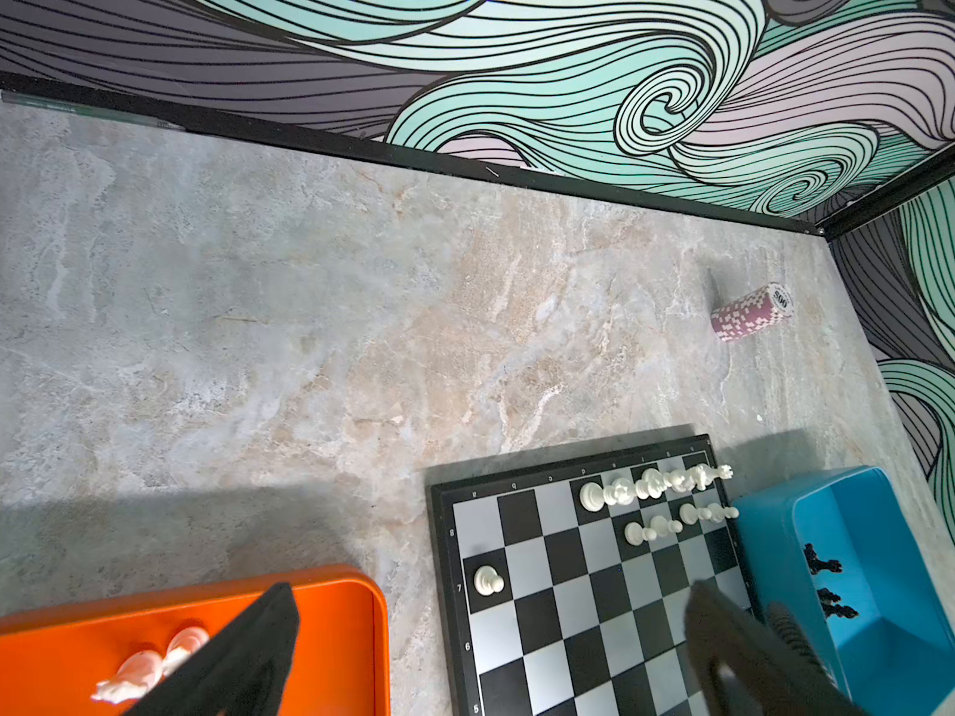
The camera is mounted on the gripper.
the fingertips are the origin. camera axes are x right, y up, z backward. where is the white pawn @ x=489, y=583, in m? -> [0.000, -0.080, -0.168]
